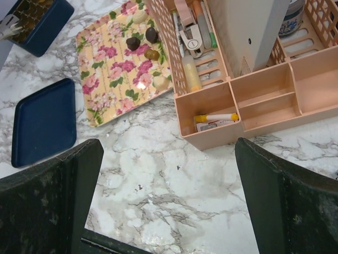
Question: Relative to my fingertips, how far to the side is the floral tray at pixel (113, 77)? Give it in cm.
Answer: left: 13.6

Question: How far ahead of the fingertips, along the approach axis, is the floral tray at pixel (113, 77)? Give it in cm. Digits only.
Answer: 31.8

